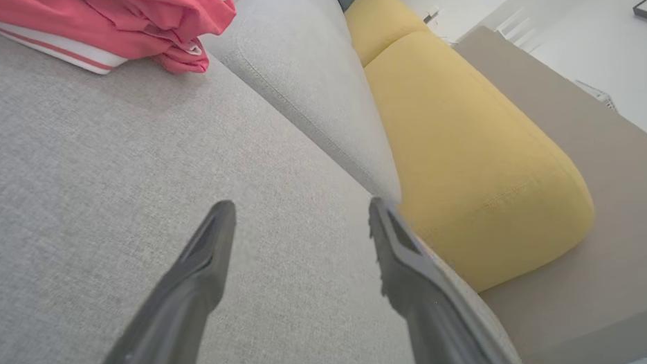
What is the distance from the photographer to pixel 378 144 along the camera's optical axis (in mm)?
857

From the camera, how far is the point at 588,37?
1.60 metres

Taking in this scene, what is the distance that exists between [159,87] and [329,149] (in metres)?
0.45

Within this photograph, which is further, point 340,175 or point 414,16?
point 414,16

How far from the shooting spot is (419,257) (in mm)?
82

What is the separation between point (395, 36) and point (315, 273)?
1624 millimetres

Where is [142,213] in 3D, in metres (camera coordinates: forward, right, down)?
(0.202, -0.112, 0.020)

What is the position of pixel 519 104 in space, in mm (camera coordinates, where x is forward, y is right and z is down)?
(1288, 724, -289)

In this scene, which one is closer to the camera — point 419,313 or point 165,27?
point 419,313

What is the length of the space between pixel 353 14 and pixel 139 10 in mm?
2382

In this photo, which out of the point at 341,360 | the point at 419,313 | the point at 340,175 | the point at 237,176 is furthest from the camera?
the point at 340,175

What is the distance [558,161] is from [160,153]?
796 millimetres

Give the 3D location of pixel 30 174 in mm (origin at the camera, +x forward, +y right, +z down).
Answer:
(164, -154, -4)

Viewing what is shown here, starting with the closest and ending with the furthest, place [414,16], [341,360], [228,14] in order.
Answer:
1. [341,360]
2. [228,14]
3. [414,16]

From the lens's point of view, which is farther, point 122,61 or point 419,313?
point 122,61

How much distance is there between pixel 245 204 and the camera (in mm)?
276

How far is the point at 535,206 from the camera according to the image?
74.5cm

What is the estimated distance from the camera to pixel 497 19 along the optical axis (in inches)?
70.78

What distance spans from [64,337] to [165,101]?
0.19 metres

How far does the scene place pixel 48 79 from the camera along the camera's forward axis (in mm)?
201

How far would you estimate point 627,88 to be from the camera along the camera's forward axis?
1328mm

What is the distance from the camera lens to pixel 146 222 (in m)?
0.20

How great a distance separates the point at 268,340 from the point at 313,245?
4.21 inches
